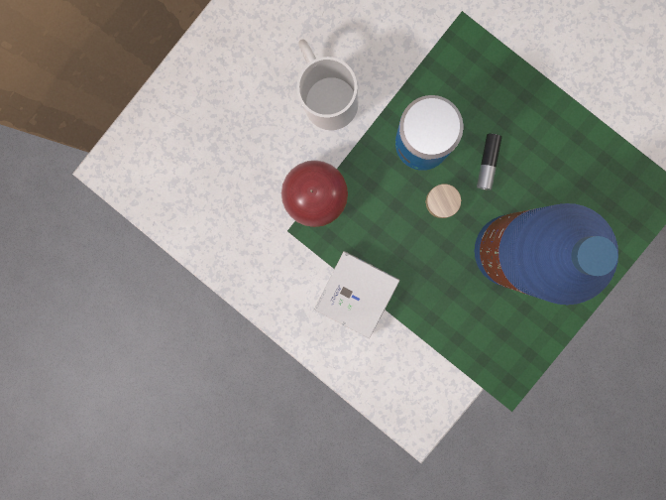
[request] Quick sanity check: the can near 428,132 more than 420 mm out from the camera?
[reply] Yes
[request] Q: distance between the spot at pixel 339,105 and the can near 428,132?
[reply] 162 mm
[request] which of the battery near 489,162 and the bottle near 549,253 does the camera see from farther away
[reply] The battery
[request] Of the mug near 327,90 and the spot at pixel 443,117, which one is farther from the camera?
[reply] The mug near 327,90
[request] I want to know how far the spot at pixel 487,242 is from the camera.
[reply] 735 mm
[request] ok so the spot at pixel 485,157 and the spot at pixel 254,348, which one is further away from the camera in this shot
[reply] The spot at pixel 254,348
